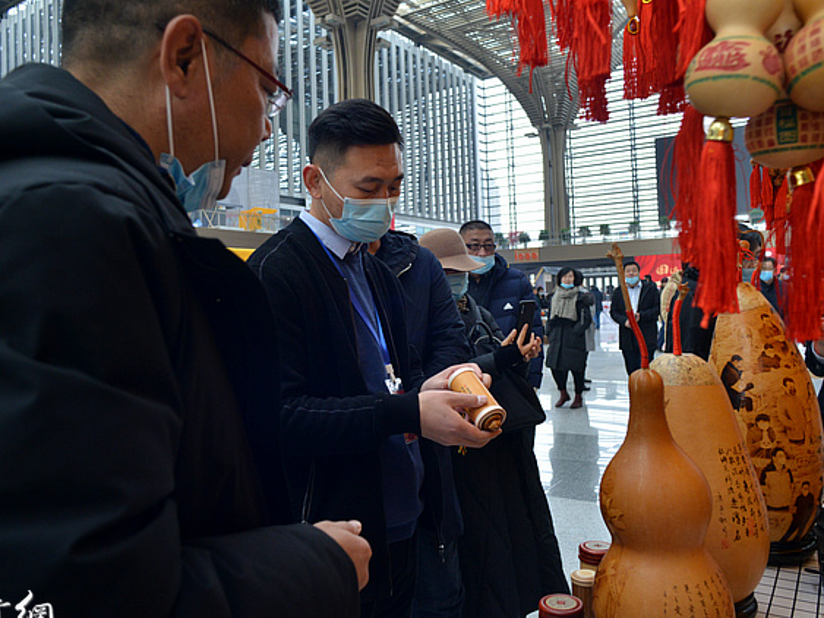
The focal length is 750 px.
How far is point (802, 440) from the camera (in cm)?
81.6
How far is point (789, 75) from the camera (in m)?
0.479
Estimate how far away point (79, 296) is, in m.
0.392
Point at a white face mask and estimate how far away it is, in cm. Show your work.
Pixel: (205, 173)
Edges: (196, 210), (202, 40)
Apparent span = sqrt((202 - 196)**2 + (210 - 40)**2) = 170 px
Physical span ~ 15.8 cm
Distance = focal length * physical span / apparent span = 750 * 15.8 / 170 = 69.7 cm
